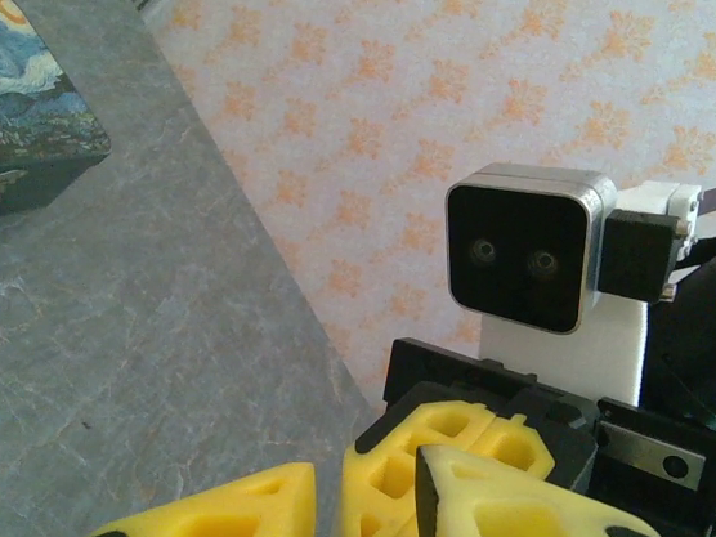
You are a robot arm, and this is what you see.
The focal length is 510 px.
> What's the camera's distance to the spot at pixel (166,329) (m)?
Approx. 0.425 m.
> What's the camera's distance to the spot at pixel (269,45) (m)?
Approx. 0.676 m.
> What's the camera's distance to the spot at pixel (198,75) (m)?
Approx. 0.716 m.
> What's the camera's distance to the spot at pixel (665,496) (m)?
Approx. 0.138 m.
